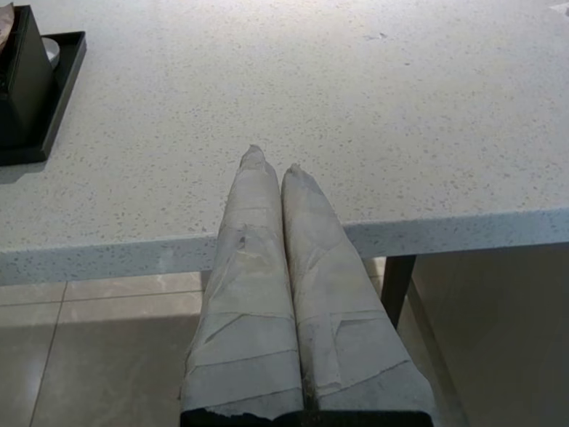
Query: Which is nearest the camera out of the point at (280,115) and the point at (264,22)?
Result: the point at (280,115)
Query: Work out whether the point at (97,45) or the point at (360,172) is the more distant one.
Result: the point at (97,45)
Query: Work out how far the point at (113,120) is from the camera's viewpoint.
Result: 16in
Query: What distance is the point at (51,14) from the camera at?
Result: 22in
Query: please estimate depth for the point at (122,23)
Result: 21in
